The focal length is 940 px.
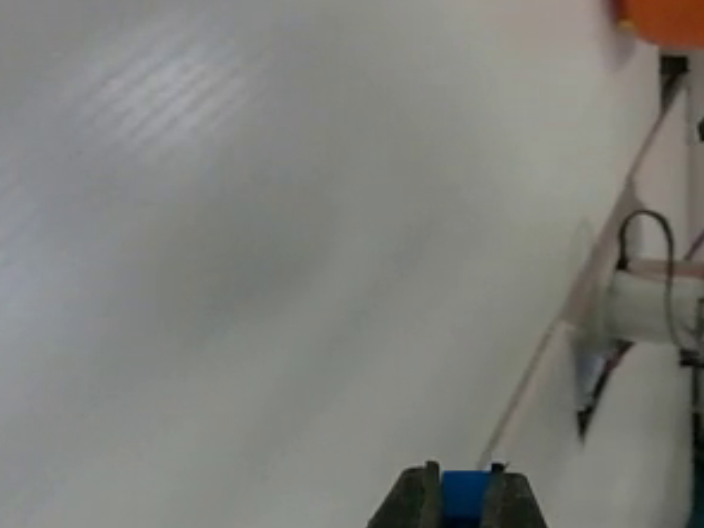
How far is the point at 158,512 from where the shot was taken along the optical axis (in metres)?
0.292

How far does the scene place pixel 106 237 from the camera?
270 millimetres

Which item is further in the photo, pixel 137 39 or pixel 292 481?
pixel 292 481

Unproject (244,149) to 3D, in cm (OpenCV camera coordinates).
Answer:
(-3.3, -3.6, 32.0)

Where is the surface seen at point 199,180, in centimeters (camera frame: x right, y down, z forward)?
(-4.5, -2.5, 30.2)

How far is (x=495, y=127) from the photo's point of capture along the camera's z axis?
50.4cm

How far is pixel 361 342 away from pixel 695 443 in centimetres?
96.3

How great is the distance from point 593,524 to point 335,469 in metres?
0.441

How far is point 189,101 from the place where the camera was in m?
0.296

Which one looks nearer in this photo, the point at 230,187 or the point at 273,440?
the point at 230,187

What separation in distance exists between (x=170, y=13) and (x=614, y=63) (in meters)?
0.489

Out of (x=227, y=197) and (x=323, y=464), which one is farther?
(x=323, y=464)

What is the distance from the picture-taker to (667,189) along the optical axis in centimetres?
88.6

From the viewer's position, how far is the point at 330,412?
375mm

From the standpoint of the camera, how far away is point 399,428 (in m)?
0.430

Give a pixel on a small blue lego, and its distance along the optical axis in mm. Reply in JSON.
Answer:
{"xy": [459, 500], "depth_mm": 131}

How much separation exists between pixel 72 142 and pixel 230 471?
12.2 cm

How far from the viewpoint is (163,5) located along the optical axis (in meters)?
0.285
